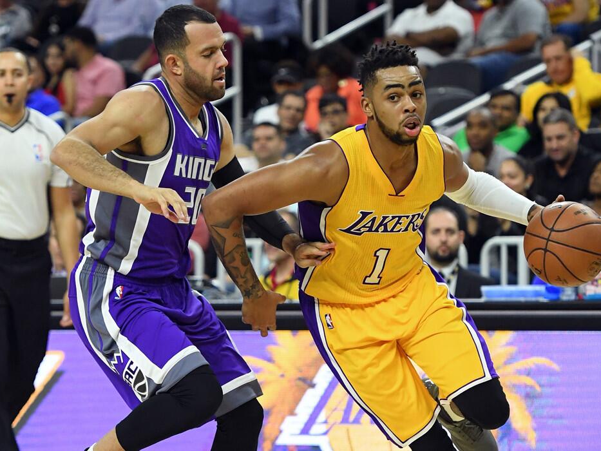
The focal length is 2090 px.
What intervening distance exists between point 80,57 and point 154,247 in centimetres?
1267

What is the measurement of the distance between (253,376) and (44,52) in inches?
567

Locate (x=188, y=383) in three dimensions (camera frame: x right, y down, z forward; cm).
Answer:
(-38, 54, 712)

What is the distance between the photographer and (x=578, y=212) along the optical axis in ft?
25.9

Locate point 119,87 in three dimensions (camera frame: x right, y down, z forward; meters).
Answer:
(-1.72, -1.31, 19.86)

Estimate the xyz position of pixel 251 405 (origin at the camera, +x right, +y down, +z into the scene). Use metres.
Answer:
(-0.18, 0.67, 7.73)

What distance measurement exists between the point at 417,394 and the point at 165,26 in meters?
1.67

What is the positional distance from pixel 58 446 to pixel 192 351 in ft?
9.97

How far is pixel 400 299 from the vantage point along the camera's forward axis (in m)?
7.96

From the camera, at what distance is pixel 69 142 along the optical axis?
715 centimetres

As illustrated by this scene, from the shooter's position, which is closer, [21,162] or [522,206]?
[522,206]

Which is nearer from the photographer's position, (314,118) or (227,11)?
(314,118)

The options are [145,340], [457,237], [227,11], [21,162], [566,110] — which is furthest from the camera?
[227,11]

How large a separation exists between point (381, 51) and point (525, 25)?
39.4ft

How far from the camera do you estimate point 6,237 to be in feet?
32.0

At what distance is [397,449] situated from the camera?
960 cm

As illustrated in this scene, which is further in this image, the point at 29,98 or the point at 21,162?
the point at 29,98

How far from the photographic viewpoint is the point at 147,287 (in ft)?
25.3

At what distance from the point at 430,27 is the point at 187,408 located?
13.5m

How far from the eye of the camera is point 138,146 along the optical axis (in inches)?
299

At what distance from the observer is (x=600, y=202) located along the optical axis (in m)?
13.9

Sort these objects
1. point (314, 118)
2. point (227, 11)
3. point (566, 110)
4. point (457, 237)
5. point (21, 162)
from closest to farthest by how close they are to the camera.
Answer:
point (21, 162) < point (457, 237) < point (566, 110) < point (314, 118) < point (227, 11)

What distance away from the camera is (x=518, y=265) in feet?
43.6
